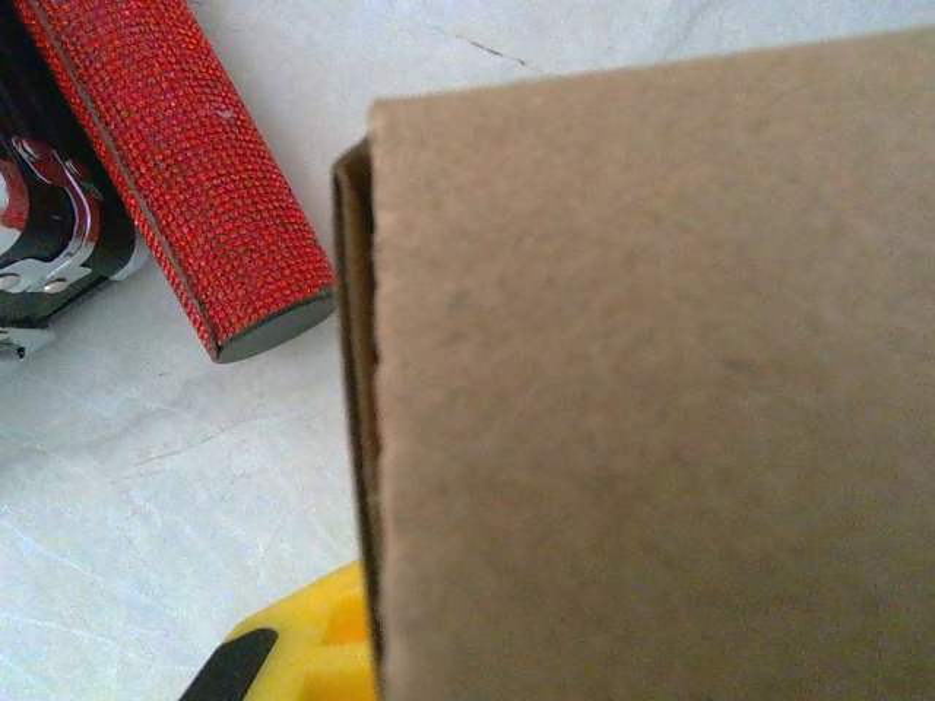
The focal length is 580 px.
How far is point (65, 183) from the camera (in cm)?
13.6
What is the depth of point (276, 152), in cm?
17.1
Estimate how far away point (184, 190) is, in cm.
13.5
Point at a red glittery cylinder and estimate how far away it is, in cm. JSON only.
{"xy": [206, 193], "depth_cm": 13.5}
